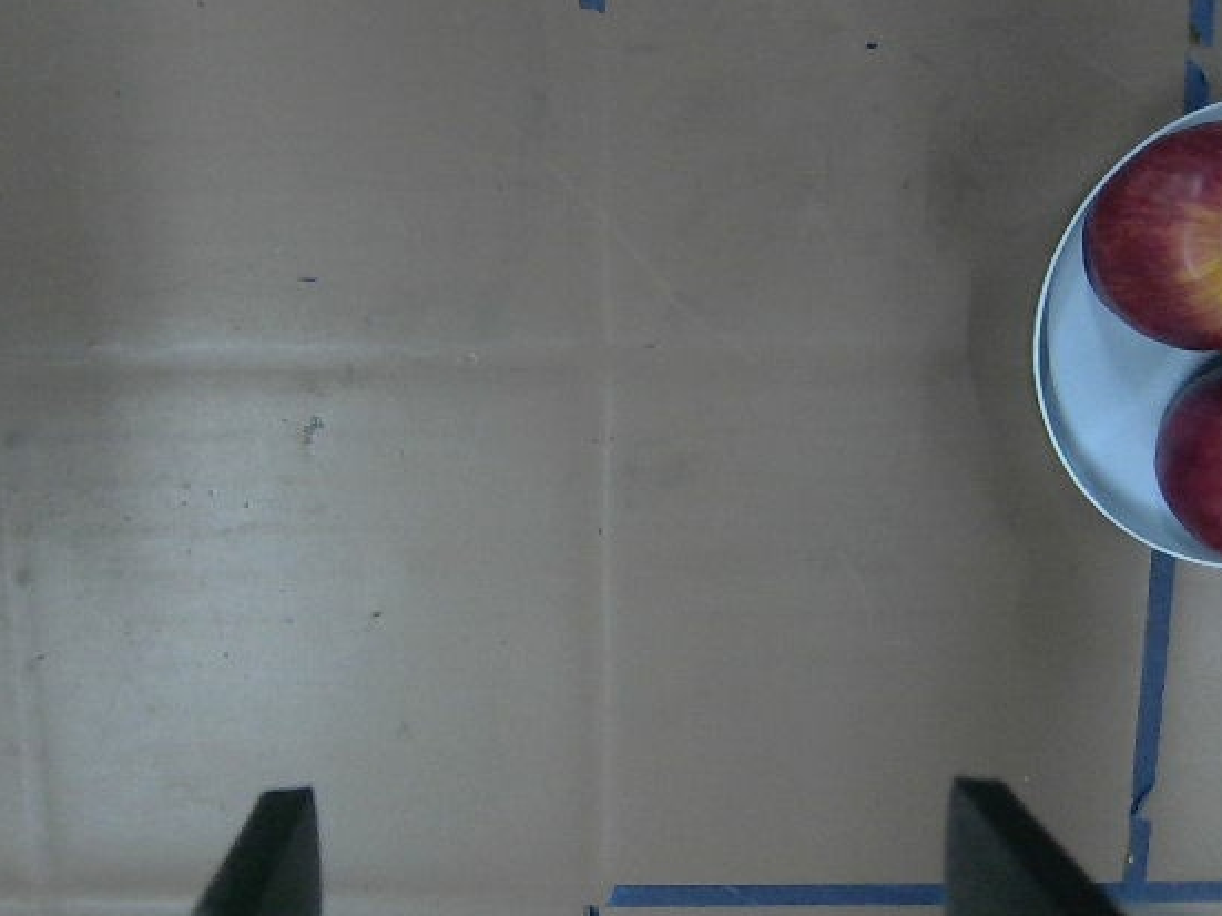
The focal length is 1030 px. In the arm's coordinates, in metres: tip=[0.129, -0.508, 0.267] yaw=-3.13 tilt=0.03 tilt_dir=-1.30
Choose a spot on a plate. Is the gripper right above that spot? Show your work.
Plate: pixel (1085, 382)
Spot straight below the gripper: (589, 528)
Offset right in the picture ~ 0.198 m
Offset up in the picture ~ 0.057 m
Picture right, in the arm's axes = (cos(yaw), sin(yaw)) = (cos(-3.13), sin(-3.13)) = (-1.000, -0.012)
Picture up, in the arm's axes = (-sin(yaw), cos(yaw)) = (0.012, -1.000)
Move = offset right * picture right + offset up * picture up = 0.198 * (-1.000, -0.012) + 0.057 * (0.012, -1.000) = (-0.197, -0.059) m
Goal = tip + move = (0.129, -0.508) + (-0.197, -0.059) = (-0.068, -0.567) m
Distance to move = sqrt((-0.197)**2 + (-0.059)**2) = 0.206 m
Lined up (within 0.02 m)? 0.206 >= 0.02, so no
